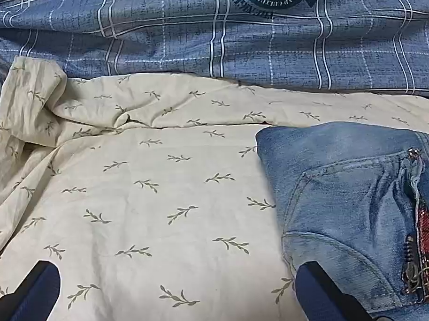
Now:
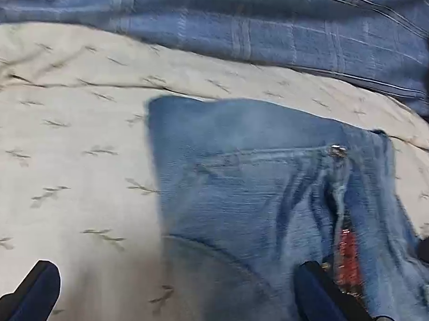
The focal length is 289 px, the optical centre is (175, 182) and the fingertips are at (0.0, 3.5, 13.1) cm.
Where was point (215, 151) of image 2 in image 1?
[316, 164]
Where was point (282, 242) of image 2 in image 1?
[375, 225]
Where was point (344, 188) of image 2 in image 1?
[418, 179]
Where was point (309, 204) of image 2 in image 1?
[392, 195]
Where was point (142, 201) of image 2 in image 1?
[261, 214]
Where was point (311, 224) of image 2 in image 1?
[395, 209]
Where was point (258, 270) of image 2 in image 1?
[359, 247]
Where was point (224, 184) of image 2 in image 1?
[326, 188]
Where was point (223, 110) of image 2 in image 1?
[318, 133]
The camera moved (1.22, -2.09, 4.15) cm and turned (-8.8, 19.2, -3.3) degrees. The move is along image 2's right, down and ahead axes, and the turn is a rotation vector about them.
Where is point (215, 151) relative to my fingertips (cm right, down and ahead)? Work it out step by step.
Match in image 1: (316, 164)
Lens distortion: large, but it mostly cancels out here
With the camera's turn undone = (316, 164) rotated by (8.8, -19.2, 3.3) degrees = (213, 127)
Parallax in y = 127 − 151 = -24 px
Pixels from centre = 127 − 182 = -55 px
Depth = (focal length × move down − pixels from centre × move ahead) / parallax = (289 × (-2.09) − (-55) × 4.15) / (-24) = (-604.01 − (-228.25)) / (-24) = -375.76 / (-24) = 15.7 cm
Right of the camera = (x − centre x) × depth / focal length = (215 − 175) × 15.7 / 289 = 2.2 cm
Down from the camera = (y − centre y) × depth / focal length = (151 − 182) × 15.7 / 289 = -1.7 cm
Offset = (right, down, depth) − fingertips = (2.2, -1.7, 15.7) − (0.0, 3.5, 13.1) = (2.2, -5.2, 2.6) cm
Would closing now pinch that exact spot? no
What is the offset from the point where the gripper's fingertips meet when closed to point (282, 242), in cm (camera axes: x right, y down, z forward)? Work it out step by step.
Match in image 1: (375, 225)
Lens distortion: too large to triangulate
Depth by eye ≈ 12.2 cm
Right of the camera ≈ 4.8 cm
Down from the camera ≈ 2.7 cm
Offset = (right, down, depth) − fingertips = (4.8, 2.7, 12.2) − (0.0, 3.5, 13.1) = (4.8, -0.8, -0.9) cm
Would closing now pinch that exact spot? maybe
